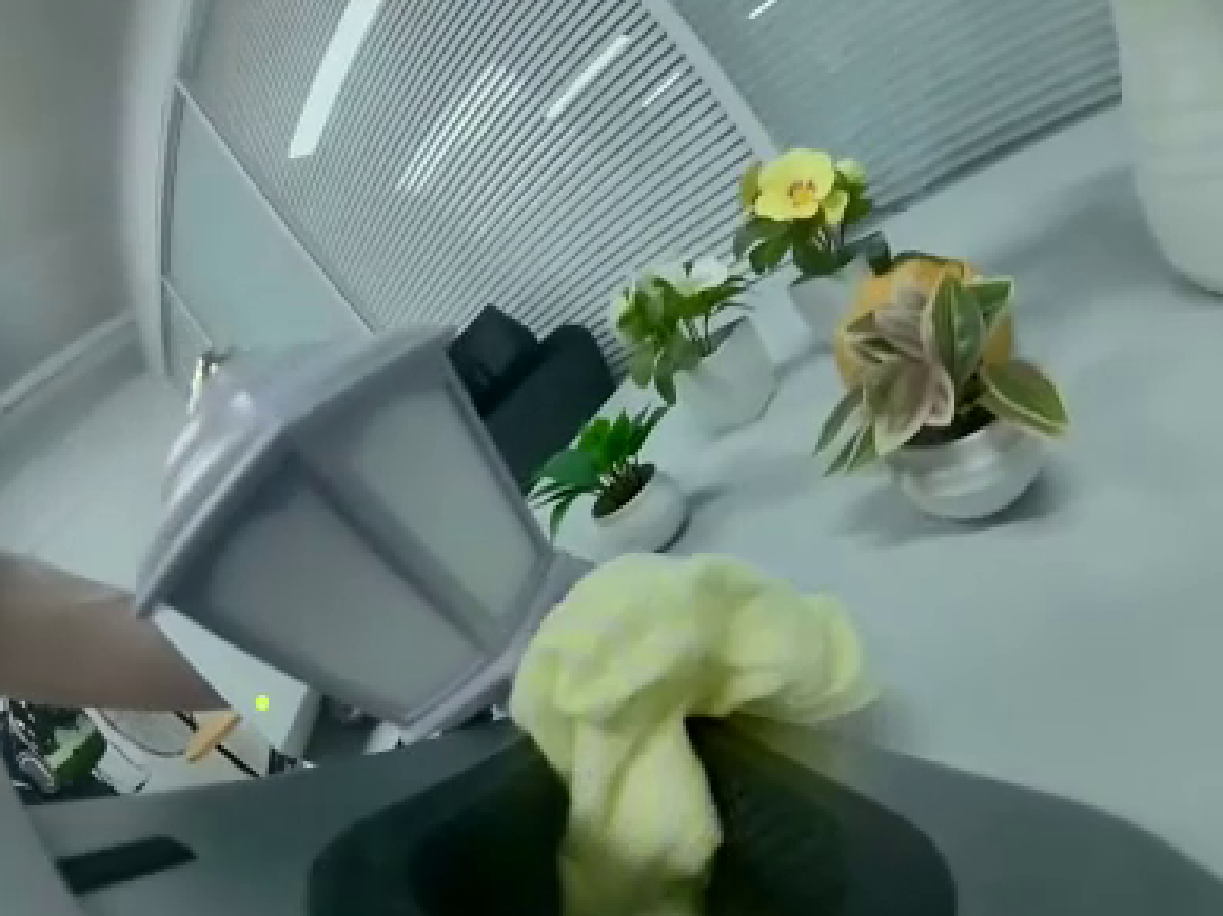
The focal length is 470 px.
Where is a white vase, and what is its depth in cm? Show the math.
Pixel: (728, 383)
Endpoints: (694, 419), (765, 352)
Size in the image = sqrt((765 - 694)^2 + (419 - 352)^2) = 98 px
Physical size: about 7.9 cm
Distance = focal length * physical size / size in the image = 470 * 7.9 / 98 = 37.9 cm
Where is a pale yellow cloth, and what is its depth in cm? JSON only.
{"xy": [658, 642], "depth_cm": 9.1}
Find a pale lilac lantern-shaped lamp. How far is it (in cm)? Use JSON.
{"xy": [349, 529], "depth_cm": 6.6}
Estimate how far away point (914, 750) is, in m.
0.120
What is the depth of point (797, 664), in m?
0.099
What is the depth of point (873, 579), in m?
0.181
